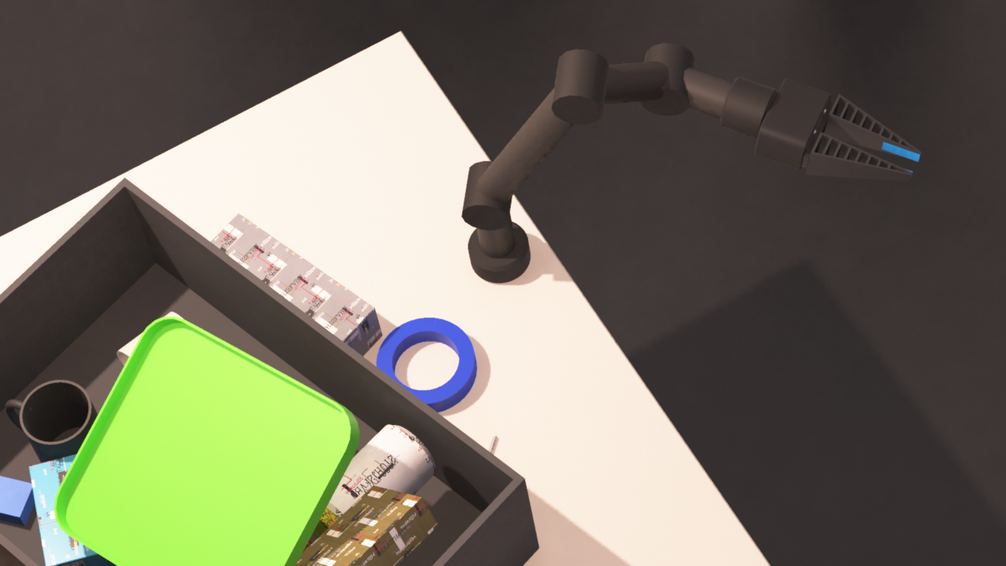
<question>From this vantage point, how far off is the tray at pixel (204, 458)? No need to be exact.</question>
<answer>It's about 282 cm away.</answer>
<question>Measure the straight-line distance from the mug at pixel (54, 418) to the spot at pixel (579, 60). No need to be exact.</question>
<answer>Around 74 cm, point to point.</answer>
<question>Please tell me the depth of the mug at pixel (54, 418) as seen from the camera. No need to be exact.</question>
<answer>That's 302 cm.</answer>
<question>Ranking the spot at pixel (151, 131) and the spot at pixel (325, 387) by distance from the camera, which comes out farther?</question>
<answer>The farther one is the spot at pixel (151, 131).</answer>
<question>Distance of the spot at pixel (151, 131) relative to the tray at pixel (204, 458)? No need to be exact.</question>
<answer>roughly 160 cm</answer>
<question>What distance is the spot at pixel (94, 231) from the camera at? No need to be exact.</question>
<answer>Depth: 302 cm.</answer>
<question>How far are the spot at pixel (69, 334) and the spot at pixel (29, 373) from each other? No need to be exact.</question>
<answer>Best guess: 6 cm.</answer>
